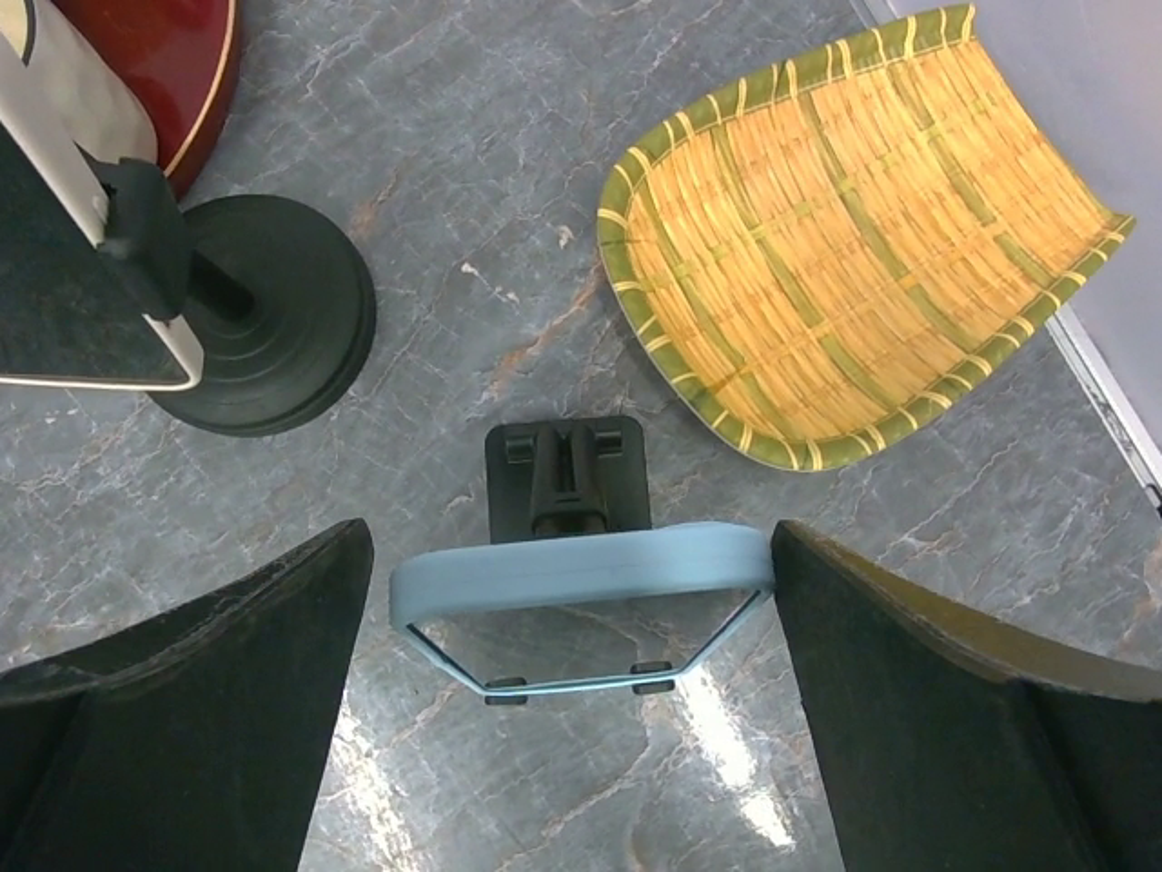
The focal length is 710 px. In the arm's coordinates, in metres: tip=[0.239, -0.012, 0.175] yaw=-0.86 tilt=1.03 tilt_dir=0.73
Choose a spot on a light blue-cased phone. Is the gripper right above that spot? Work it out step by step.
Light blue-cased phone: at (581, 578)
Spot straight below the gripper: (568, 536)
Gap right in the image ≈ 0.003 m
Gap up in the image ≈ -0.008 m
Image right, in the arm's axes = (cos(yaw), sin(yaw)) = (cos(-0.86), sin(-0.86)) = (0.652, -0.758)
Image up, in the arm's axes = (-sin(yaw), cos(yaw)) = (0.758, 0.652)
Move = gap right * image right + gap up * image up = 0.003 * (0.652, -0.758) + (-0.008) * (0.758, 0.652) = (-0.004, -0.007) m
Goal = tip + move = (0.239, -0.012) + (-0.004, -0.007) = (0.235, -0.019) m
Distance to move = sqrt((-0.004)^2 + (-0.007)^2) = 0.008 m
Lined up (within 0.02 m)? 0.008 < 0.02, so yes
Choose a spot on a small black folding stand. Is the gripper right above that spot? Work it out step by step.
Small black folding stand: at (567, 476)
Spot straight below the gripper: (568, 536)
Gap right in the image ≈ -0.003 m
Gap up in the image ≈ 0.025 m
Image right, in the arm's axes = (cos(yaw), sin(yaw)) = (cos(-0.86), sin(-0.86)) = (0.652, -0.758)
Image up, in the arm's axes = (-sin(yaw), cos(yaw)) = (0.758, 0.652)
Move = gap right * image right + gap up * image up = -0.003 * (0.652, -0.758) + 0.025 * (0.758, 0.652) = (0.017, 0.019) m
Goal = tip + move = (0.239, -0.012) + (0.017, 0.019) = (0.256, 0.007) m
Distance to move = sqrt(0.017^2 + 0.019^2) = 0.025 m
Lined up (within 0.02 m)? 0.025 >= 0.02, so no
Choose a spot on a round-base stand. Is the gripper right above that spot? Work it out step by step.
Round-base stand: at (275, 318)
Spot straight below the gripper: (568, 536)
Gap right in the image ≈ -0.131 m
Gap up in the image ≈ 0.099 m
Image right, in the arm's axes = (cos(yaw), sin(yaw)) = (cos(-0.86), sin(-0.86)) = (0.652, -0.758)
Image up, in the arm's axes = (-sin(yaw), cos(yaw)) = (0.758, 0.652)
Move = gap right * image right + gap up * image up = -0.131 * (0.652, -0.758) + 0.099 * (0.758, 0.652) = (-0.010, 0.164) m
Goal = tip + move = (0.239, -0.012) + (-0.010, 0.164) = (0.229, 0.152) m
Distance to move = sqrt((-0.010)^2 + 0.164^2) = 0.164 m
Lined up (within 0.02 m)? 0.164 >= 0.02, so no
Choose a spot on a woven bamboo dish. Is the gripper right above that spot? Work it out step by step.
Woven bamboo dish: at (854, 238)
Spot straight below the gripper: (568, 536)
Gap right in the image ≈ 0.128 m
Gap up in the image ≈ 0.139 m
Image right, in the arm's axes = (cos(yaw), sin(yaw)) = (cos(-0.86), sin(-0.86)) = (0.652, -0.758)
Image up, in the arm's axes = (-sin(yaw), cos(yaw)) = (0.758, 0.652)
Move = gap right * image right + gap up * image up = 0.128 * (0.652, -0.758) + 0.139 * (0.758, 0.652) = (0.189, -0.006) m
Goal = tip + move = (0.239, -0.012) + (0.189, -0.006) = (0.428, -0.018) m
Distance to move = sqrt(0.189^2 + (-0.006)^2) = 0.189 m
Lined up (within 0.02 m)? 0.189 >= 0.02, so no
